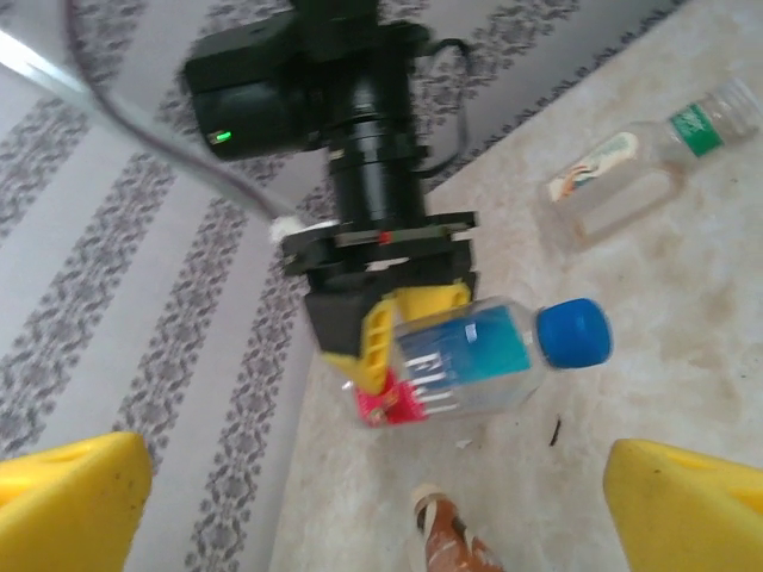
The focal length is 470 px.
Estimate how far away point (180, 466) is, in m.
0.589
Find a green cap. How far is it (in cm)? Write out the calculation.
Pixel: (695, 130)
Endpoints: (682, 110), (709, 151)
Span in the image = sqrt((709 - 682)^2 + (151 - 110)^2) = 49 px
Physical span ≈ 3.7 cm
Distance = focal length * physical span / span in the image = 470 * 3.7 / 49 = 35.5 cm
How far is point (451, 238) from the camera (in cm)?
27.5
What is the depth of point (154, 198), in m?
0.720
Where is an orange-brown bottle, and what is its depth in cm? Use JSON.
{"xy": [444, 542], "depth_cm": 34.8}
